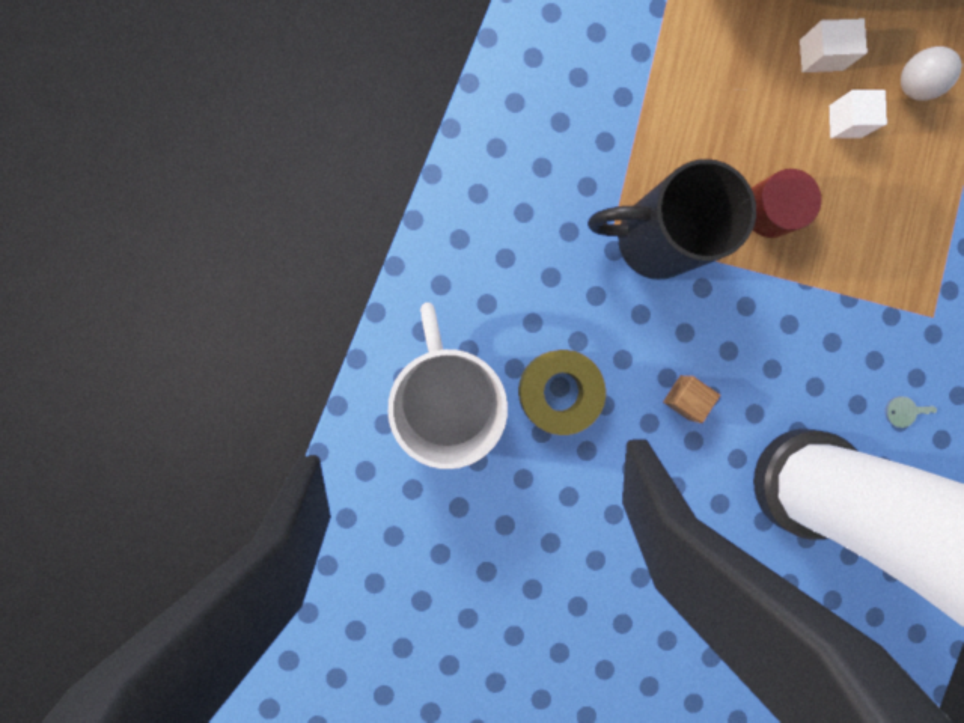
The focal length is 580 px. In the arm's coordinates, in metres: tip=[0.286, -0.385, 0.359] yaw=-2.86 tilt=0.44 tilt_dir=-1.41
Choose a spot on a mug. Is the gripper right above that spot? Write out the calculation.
Mug: at (446, 404)
Going straight down, the gripper lands at: (455, 401)
Error right in the picture ~ -0.007 m
Error up in the picture ~ -0.001 m
Picture right, in the arm's axes = (cos(yaw), sin(yaw)) = (cos(-2.86), sin(-2.86)) = (-0.961, -0.278)
Picture up, in the arm's axes = (-sin(yaw), cos(yaw)) = (0.278, -0.961)
Move = error right * picture right + error up * picture up = -0.007 * (-0.961, -0.278) + (-0.001) * (0.278, -0.961) = (0.006, 0.003) m
Goal = tip + move = (0.286, -0.385) + (0.006, 0.003) = (0.292, -0.382) m
Distance to move = sqrt(0.006**2 + 0.003**2) = 0.007 m
Lined up (within 0.02 m)? 0.007 < 0.02, so yes
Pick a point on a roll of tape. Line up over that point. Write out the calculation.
Roll of tape: at (583, 402)
Going straight down, the gripper lands at: (455, 401)
Error right in the picture ~ 0.102 m
Error up in the picture ~ -0.006 m
Picture right, in the arm's axes = (cos(yaw), sin(yaw)) = (cos(-2.86), sin(-2.86)) = (-0.961, -0.278)
Picture up, in the arm's axes = (-sin(yaw), cos(yaw)) = (0.278, -0.961)
Move = error right * picture right + error up * picture up = 0.102 * (-0.961, -0.278) + (-0.006) * (0.278, -0.961) = (-0.100, -0.023) m
Goal = tip + move = (0.286, -0.385) + (-0.100, -0.023) = (0.186, -0.408) m
Distance to move = sqrt((-0.100)**2 + (-0.023)**2) = 0.103 m
Lined up already (within 0.02 m)? 0.103 >= 0.02, so no
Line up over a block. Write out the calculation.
Block: at (692, 398)
Going straight down, the gripper lands at: (455, 401)
Error right in the picture ~ 0.188 m
Error up in the picture ~ -0.006 m
Picture right, in the arm's axes = (cos(yaw), sin(yaw)) = (cos(-2.86), sin(-2.86)) = (-0.961, -0.278)
Picture up, in the arm's axes = (-sin(yaw), cos(yaw)) = (0.278, -0.961)
Move = error right * picture right + error up * picture up = 0.188 * (-0.961, -0.278) + (-0.006) * (0.278, -0.961) = (-0.182, -0.046) m
Goal = tip + move = (0.286, -0.385) + (-0.182, -0.046) = (0.104, -0.431) m
Distance to move = sqrt((-0.182)**2 + (-0.046)**2) = 0.188 m
Lined up already (within 0.02 m)? 0.188 >= 0.02, so no
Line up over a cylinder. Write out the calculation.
Cylinder: at (785, 202)
Going straight down, the gripper lands at: (455, 401)
Error right in the picture ~ 0.270 m
Error up in the picture ~ 0.146 m
Picture right, in the arm's axes = (cos(yaw), sin(yaw)) = (cos(-2.86), sin(-2.86)) = (-0.961, -0.278)
Picture up, in the arm's axes = (-sin(yaw), cos(yaw)) = (0.278, -0.961)
Move = error right * picture right + error up * picture up = 0.270 * (-0.961, -0.278) + 0.146 * (0.278, -0.961) = (-0.219, -0.215) m
Goal = tip + move = (0.286, -0.385) + (-0.219, -0.215) = (0.067, -0.600) m
Distance to move = sqrt((-0.219)**2 + (-0.215)**2) = 0.307 m
Lined up already (within 0.02 m)? 0.307 >= 0.02, so no
